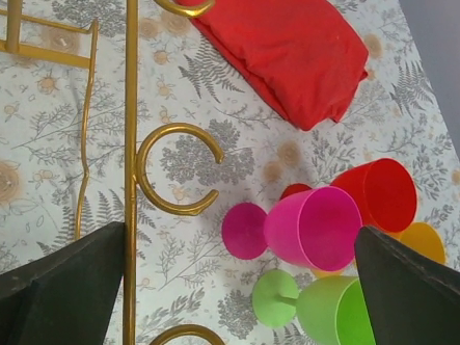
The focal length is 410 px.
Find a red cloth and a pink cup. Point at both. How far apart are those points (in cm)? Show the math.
Red cloth: at (270, 22), depth ≈ 56.2 cm
Pink cup: at (312, 227), depth ≈ 45.6 cm
Offset across the image ≈ 27.5 cm
Depth offset = 56.2 − 45.6 = 10.6 cm
Straight-line distance = √(offset across the image² + depth offset²) = √(27.5² + 10.6²) = 29.5 cm
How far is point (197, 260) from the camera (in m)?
0.499
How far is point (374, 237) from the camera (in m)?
0.126
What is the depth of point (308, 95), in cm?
57.1
